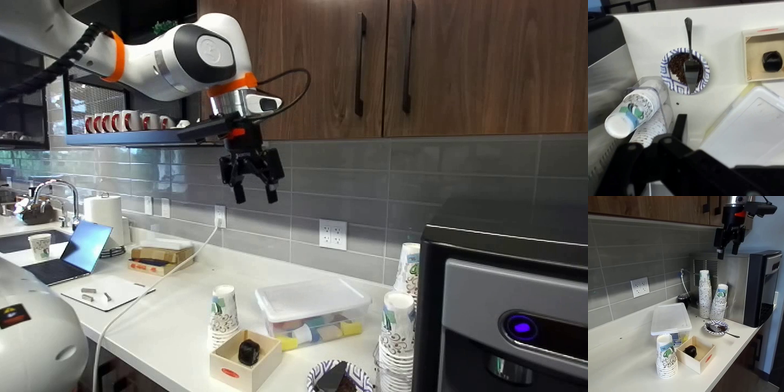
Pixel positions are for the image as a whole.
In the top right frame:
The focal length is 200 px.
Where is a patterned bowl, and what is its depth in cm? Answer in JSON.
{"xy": [675, 85], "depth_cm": 69.0}
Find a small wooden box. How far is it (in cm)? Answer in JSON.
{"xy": [754, 53], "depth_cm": 61.0}
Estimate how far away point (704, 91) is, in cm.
71.6
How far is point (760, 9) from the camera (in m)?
0.57
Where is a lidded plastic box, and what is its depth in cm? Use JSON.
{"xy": [750, 125], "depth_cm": 60.2}
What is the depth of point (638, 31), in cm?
63.9
